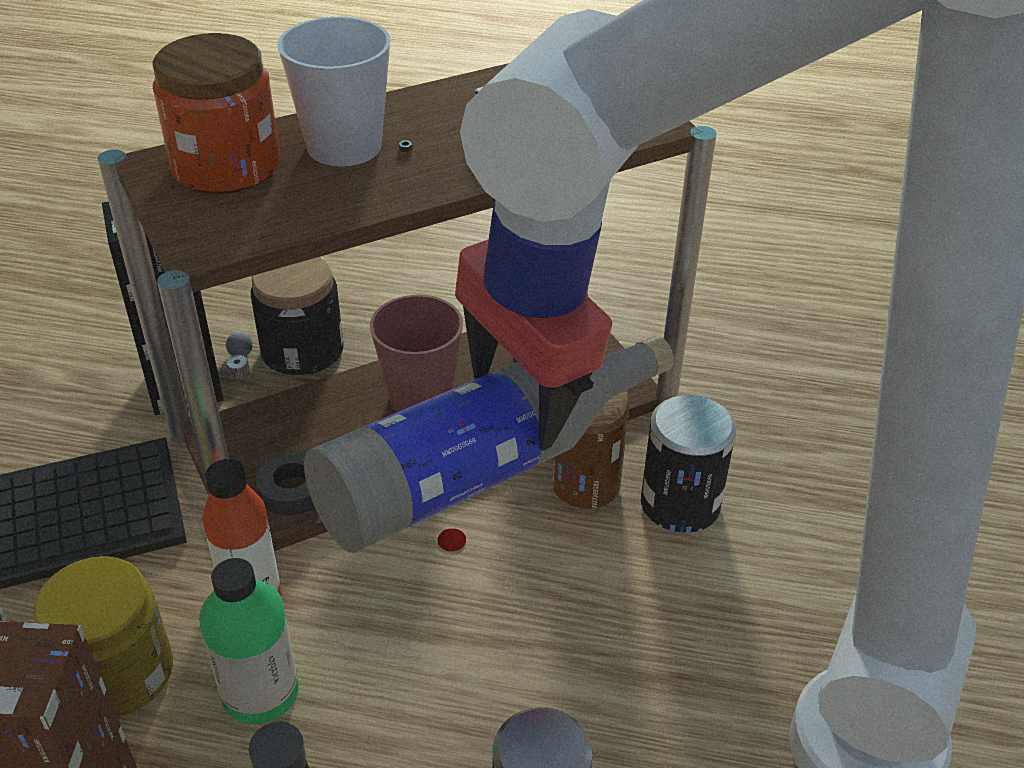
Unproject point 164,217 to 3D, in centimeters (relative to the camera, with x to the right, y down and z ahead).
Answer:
(-26.0, -12.4, 87.7)

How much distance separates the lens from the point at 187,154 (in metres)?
0.874

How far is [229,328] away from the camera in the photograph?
1.272 m

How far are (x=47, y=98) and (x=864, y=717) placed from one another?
1.368 metres

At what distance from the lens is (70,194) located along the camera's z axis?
4.788ft

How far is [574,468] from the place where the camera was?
104.8cm

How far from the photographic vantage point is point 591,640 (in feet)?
3.214

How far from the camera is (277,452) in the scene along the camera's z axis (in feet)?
3.656

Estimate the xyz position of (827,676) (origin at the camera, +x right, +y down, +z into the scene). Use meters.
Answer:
(0.220, 0.204, 0.817)

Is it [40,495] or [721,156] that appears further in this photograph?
[721,156]

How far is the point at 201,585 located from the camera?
101.7 cm

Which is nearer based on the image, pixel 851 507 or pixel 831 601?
pixel 831 601

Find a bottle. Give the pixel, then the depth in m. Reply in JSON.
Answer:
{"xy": [238, 521], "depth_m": 0.916}

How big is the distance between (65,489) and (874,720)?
0.724 meters

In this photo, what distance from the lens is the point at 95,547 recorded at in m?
1.028

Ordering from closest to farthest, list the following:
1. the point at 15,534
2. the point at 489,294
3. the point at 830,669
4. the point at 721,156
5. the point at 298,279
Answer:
the point at 489,294 → the point at 830,669 → the point at 15,534 → the point at 298,279 → the point at 721,156

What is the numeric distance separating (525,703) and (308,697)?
173 millimetres

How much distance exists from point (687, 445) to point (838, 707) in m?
0.262
